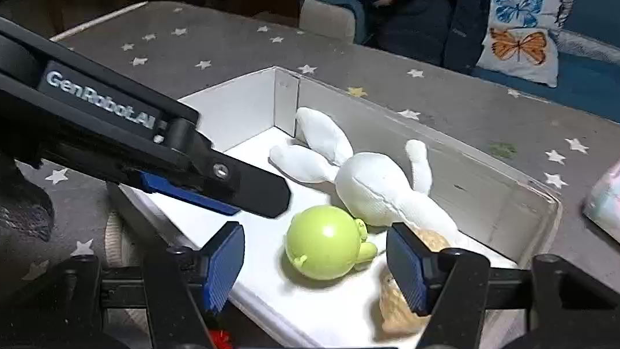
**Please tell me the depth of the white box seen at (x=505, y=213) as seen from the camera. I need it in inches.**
11.3 in

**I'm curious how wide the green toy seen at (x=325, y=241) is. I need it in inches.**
2.1 in

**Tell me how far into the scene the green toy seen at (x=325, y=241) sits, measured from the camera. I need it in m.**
0.258 m

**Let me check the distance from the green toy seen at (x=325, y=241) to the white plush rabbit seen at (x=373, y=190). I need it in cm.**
6.1 cm

